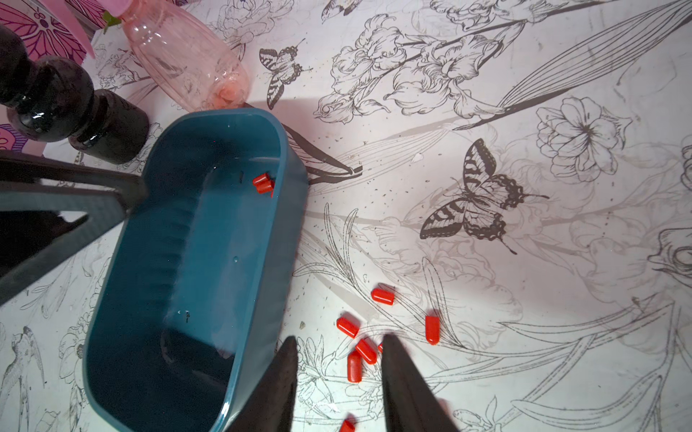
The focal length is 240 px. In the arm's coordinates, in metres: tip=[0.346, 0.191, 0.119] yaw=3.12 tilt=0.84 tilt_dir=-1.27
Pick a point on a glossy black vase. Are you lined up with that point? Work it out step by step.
Glossy black vase: pixel (74, 112)
Where the gripper would land if lowered vertically: (386, 323)
Gap right in the image ≈ -0.351 m
Gap up in the image ≈ 0.213 m
Image right, in the arm's axes = (cos(yaw), sin(yaw)) = (cos(3.12), sin(3.12)) = (-1.000, 0.022)
Image up, in the arm's axes = (-sin(yaw), cos(yaw)) = (-0.022, -1.000)
Move = gap right × image right + gap up × image up = -0.351 × (-1.000, 0.022) + 0.213 × (-0.022, -1.000) = (0.346, -0.221) m
Goal = tip + move = (0.346, 0.191) + (0.346, -0.221) = (0.692, -0.030) m
Distance to move = √(0.346² + (-0.221)²) = 0.411 m
Lined up (within 0.02 m)? 0.411 ≥ 0.02, so no
